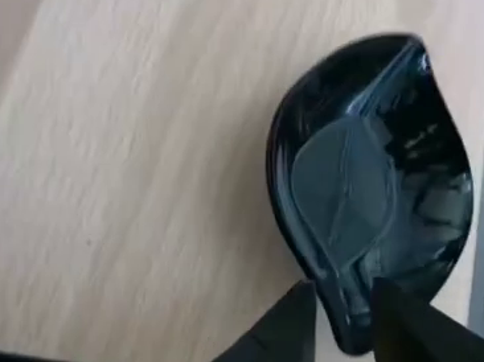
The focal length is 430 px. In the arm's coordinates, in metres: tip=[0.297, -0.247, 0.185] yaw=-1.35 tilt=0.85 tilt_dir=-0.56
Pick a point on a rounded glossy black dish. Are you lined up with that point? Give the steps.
Rounded glossy black dish: at (373, 192)
Where the gripper would land, going straight down: (258, 298)
Gap right in the picture ≈ 0.021 m
Gap up in the picture ≈ 0.032 m
Picture right, in the arm's axes = (cos(yaw), sin(yaw)) = (cos(-1.35), sin(-1.35)) = (0.219, -0.976)
Picture up, in the arm's axes = (-sin(yaw), cos(yaw)) = (0.976, 0.219)
Move = gap right × picture right + gap up × picture up = 0.021 × (0.219, -0.976) + 0.032 × (0.976, 0.219) = (0.036, -0.013) m
Target = tip + move = (0.297, -0.247) + (0.036, -0.013) = (0.333, -0.260) m
Length of the move = √(0.036² + (-0.013)²) = 0.038 m
Lined up (within 0.02 m)? 0.038 ≥ 0.02, so no
